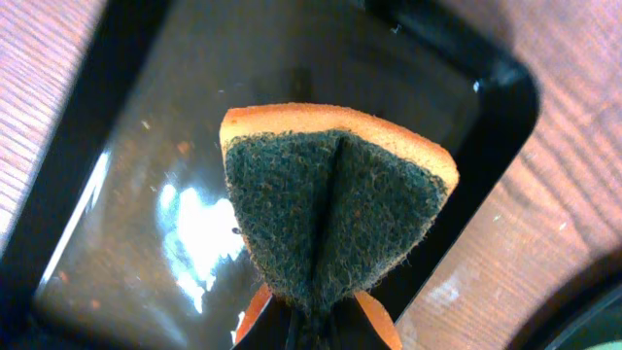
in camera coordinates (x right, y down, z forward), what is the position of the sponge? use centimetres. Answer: (0.7, 0.2, 7.3)
